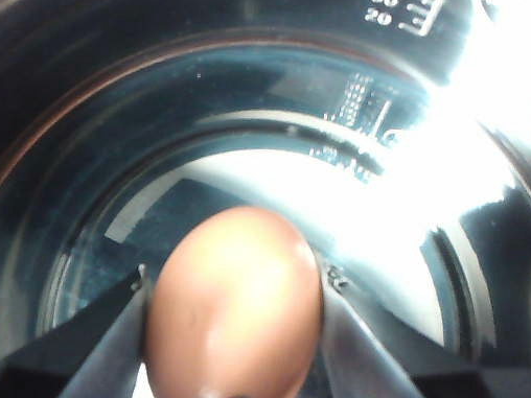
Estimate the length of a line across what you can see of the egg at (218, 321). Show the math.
Real size ≈ 4.0 cm
Edge pixels: (147, 321), (321, 321)
Size in pixels = 321 − 147 = 174 px
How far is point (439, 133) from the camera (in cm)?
13.0
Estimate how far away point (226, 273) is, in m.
0.103
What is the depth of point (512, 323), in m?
0.133
